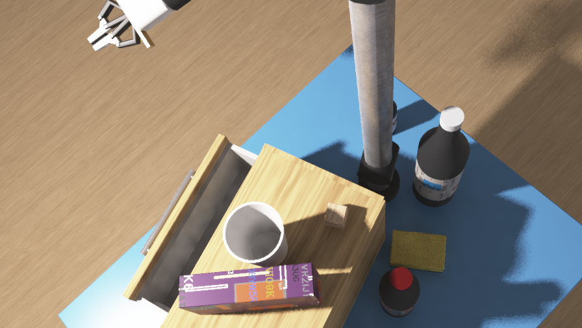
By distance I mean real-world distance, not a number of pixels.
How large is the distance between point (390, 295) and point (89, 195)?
1662 millimetres

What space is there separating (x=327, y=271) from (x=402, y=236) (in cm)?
24.9

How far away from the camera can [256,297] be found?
0.664m

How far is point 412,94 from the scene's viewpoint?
1.079m

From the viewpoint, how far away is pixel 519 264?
93.7cm

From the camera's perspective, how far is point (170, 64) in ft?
7.616

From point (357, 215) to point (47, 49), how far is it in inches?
84.09

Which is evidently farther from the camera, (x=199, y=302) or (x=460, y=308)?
(x=460, y=308)

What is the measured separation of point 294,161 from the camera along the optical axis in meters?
0.810

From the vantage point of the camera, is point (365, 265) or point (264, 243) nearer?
point (264, 243)

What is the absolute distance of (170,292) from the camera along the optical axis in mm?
886

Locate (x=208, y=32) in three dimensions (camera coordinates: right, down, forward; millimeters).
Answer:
(-352, -557, 2348)

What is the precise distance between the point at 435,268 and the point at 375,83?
0.429 metres

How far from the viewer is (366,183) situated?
0.994m

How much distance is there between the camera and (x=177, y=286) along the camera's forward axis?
2.913ft

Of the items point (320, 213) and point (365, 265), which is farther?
point (365, 265)

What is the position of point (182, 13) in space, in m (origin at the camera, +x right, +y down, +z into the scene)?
(-0.471, -0.652, 2.405)
